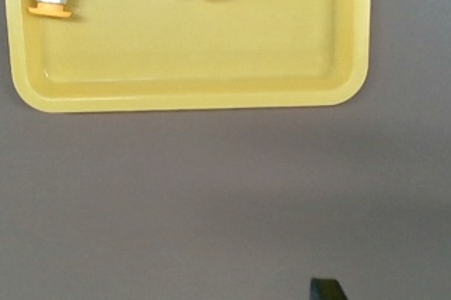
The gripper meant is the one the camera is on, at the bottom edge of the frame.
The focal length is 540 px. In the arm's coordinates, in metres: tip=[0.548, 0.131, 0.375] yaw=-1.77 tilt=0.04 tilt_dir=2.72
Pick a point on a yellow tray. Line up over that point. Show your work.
Yellow tray: pixel (188, 55)
Going straight down, the gripper lands at: (179, 97)
Error right in the picture ≈ 0.008 m
Error up in the picture ≈ 0.038 m
Picture right, in the arm's axes = (cos(yaw), sin(yaw)) = (cos(-1.77), sin(-1.77)) = (-0.198, -0.980)
Picture up, in the arm's axes = (-sin(yaw), cos(yaw)) = (0.980, -0.198)
Move = error right × picture right + error up × picture up = 0.008 × (-0.198, -0.980) + 0.038 × (0.980, -0.198) = (0.036, -0.015) m
Target = tip + move = (0.548, 0.131) + (0.036, -0.015) = (0.584, 0.116) m
Length of the move = √(0.036² + (-0.015)²) = 0.039 m
Lined up already (within 0.02 m)? 0.039 ≥ 0.02, so no
